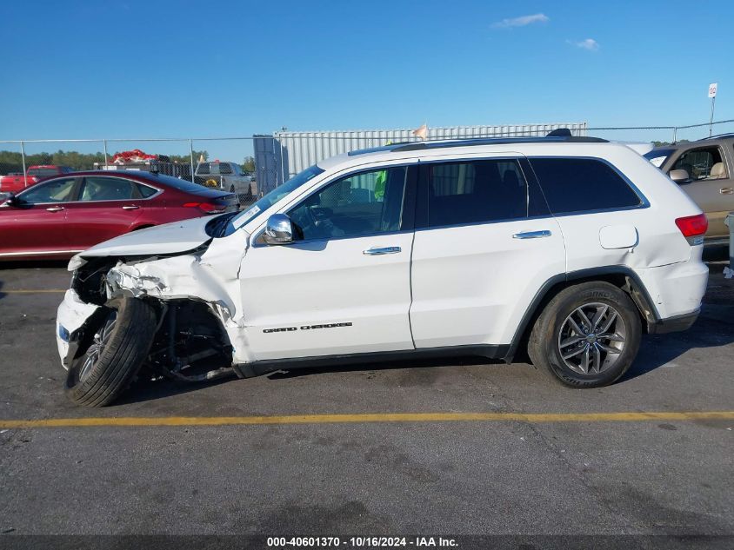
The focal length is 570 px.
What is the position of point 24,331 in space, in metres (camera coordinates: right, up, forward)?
(-3.70, -0.61, 6.15)

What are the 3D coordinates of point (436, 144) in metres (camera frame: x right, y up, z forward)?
(0.55, 1.04, 4.53)

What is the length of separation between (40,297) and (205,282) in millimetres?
4762

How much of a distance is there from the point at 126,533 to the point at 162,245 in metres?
2.14

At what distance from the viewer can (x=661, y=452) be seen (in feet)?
11.5

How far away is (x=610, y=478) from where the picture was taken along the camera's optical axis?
3236 mm

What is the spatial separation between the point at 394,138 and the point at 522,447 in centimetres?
1640

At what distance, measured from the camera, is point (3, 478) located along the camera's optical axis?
10.9ft

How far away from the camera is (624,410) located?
13.5 ft

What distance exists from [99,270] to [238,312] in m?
1.55

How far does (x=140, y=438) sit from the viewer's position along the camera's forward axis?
3.78 m

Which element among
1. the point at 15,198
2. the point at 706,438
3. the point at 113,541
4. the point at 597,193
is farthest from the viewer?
the point at 15,198

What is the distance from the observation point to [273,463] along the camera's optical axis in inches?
136

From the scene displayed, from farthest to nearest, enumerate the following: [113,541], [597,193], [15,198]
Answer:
[15,198] > [597,193] > [113,541]

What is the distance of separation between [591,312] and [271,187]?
52.2 feet

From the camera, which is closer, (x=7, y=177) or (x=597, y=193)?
(x=597, y=193)

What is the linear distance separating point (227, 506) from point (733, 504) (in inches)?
104

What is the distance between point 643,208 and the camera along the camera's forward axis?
4353 millimetres

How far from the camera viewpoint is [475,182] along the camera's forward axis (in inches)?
172

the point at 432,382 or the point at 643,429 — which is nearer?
the point at 643,429

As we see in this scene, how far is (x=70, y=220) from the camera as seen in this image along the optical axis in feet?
29.4

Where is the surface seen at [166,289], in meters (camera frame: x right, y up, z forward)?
(-1.48, -0.11, 4.20)

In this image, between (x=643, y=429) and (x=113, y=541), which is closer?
(x=113, y=541)
